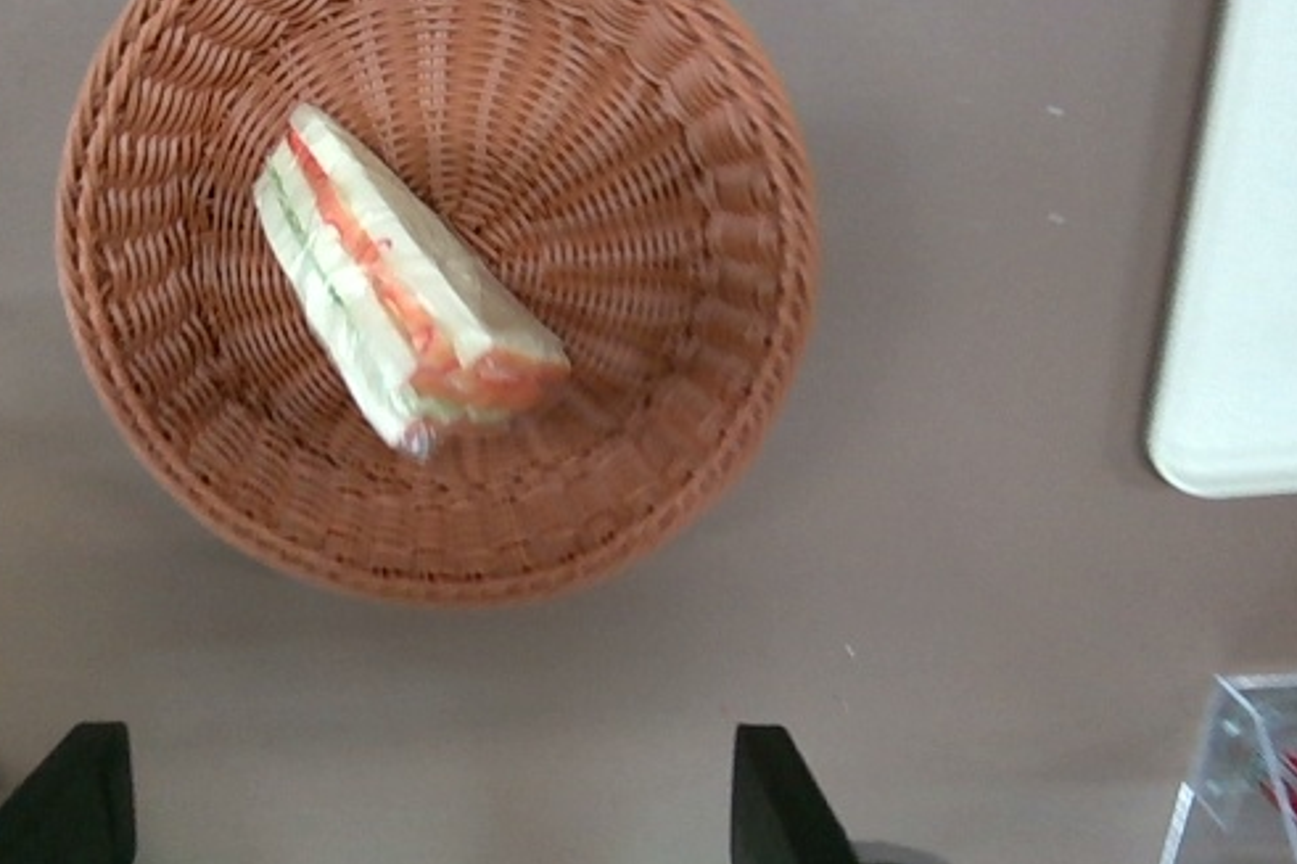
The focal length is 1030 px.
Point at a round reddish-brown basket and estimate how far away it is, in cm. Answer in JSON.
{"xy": [513, 40], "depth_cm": 40.3}
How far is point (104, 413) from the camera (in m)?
0.481
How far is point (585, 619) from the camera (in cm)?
52.4
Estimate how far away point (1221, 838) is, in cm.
57.2
